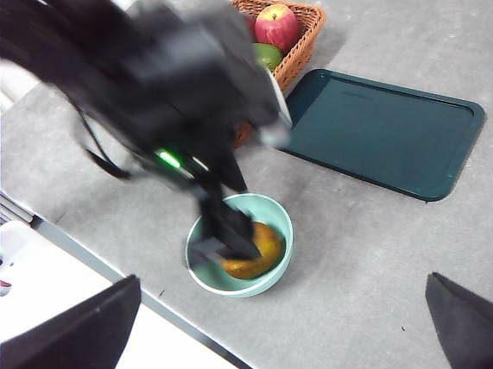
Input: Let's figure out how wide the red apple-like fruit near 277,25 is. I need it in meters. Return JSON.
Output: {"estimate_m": 0.070}
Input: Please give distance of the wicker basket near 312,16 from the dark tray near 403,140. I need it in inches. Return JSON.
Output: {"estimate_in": 10.0}
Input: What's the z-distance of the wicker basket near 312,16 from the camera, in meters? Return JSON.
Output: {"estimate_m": 0.608}
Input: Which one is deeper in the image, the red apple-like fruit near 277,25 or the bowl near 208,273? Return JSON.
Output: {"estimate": "red apple-like fruit"}
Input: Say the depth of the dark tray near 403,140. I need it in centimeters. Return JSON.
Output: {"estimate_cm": 50.7}
